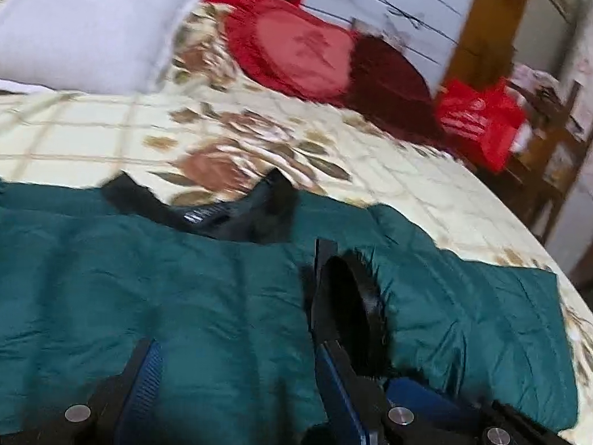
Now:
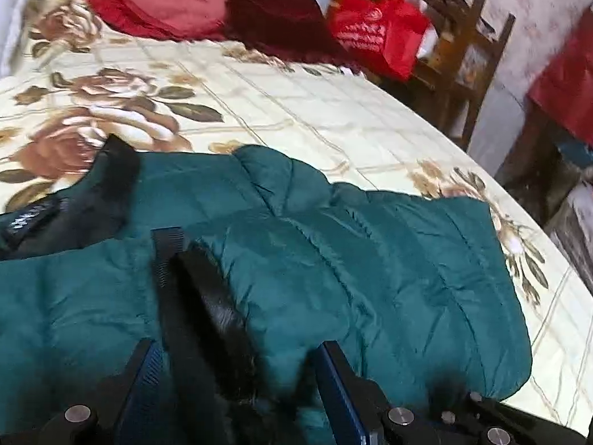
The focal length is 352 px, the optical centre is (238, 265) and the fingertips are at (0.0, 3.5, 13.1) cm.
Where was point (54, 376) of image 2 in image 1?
[248, 330]
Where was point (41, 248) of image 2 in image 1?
[223, 238]
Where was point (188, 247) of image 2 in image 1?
[344, 253]
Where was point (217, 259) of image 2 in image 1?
[367, 262]
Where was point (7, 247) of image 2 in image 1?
[191, 229]
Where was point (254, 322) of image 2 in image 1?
[390, 306]
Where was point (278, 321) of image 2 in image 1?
[406, 308]
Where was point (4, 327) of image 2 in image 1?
[206, 283]
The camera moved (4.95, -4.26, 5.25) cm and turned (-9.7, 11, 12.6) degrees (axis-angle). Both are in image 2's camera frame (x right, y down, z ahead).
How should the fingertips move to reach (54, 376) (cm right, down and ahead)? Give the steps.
Match in image 1: (248, 330)
Lens distortion: too large to triangulate
Estimated depth ≈ 12.6 cm
Right of the camera ≈ -7.6 cm
Down from the camera ≈ 4.6 cm
From the fingertips = (right, down, depth) - fingertips = (-7.6, 4.6, 12.6) - (0.0, 3.5, 13.1) = (-7.6, 1.1, -0.5) cm
Would closing now pinch that exact spot? no
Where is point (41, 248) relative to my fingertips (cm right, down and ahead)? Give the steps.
Match in image 1: (223, 238)
Lens distortion: too large to triangulate
Estimated depth ≈ 18.7 cm
Right of the camera ≈ -11.8 cm
Down from the camera ≈ -1.0 cm
From the fingertips = (right, down, depth) - fingertips = (-11.8, -1.0, 18.7) - (0.0, 3.5, 13.1) = (-11.8, -4.5, 5.6) cm
Would closing now pinch that exact spot? no
